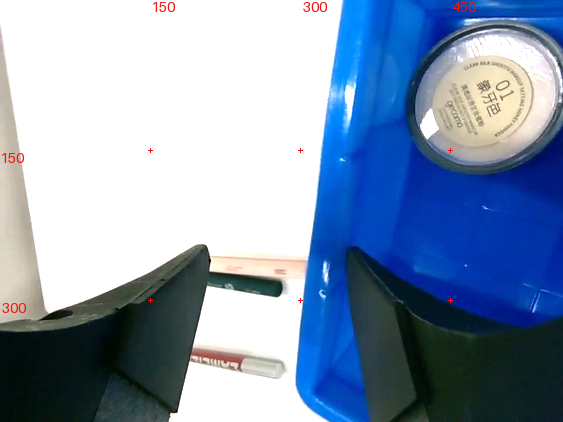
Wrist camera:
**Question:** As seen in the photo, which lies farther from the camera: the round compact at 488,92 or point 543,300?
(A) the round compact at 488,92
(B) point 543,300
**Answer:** (B)

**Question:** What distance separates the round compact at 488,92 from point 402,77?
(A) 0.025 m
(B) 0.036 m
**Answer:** (B)

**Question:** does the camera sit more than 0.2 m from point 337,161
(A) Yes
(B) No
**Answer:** (B)

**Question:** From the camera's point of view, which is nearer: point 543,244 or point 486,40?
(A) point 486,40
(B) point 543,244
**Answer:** (A)

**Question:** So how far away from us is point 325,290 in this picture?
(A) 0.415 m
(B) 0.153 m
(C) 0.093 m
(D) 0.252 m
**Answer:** (B)

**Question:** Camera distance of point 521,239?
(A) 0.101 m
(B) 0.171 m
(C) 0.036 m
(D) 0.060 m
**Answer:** (B)

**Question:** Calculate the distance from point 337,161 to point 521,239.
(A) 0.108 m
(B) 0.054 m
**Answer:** (A)

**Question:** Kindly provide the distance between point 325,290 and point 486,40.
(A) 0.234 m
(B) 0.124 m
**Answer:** (B)

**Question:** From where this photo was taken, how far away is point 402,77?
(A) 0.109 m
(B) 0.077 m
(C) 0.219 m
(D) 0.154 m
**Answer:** (D)

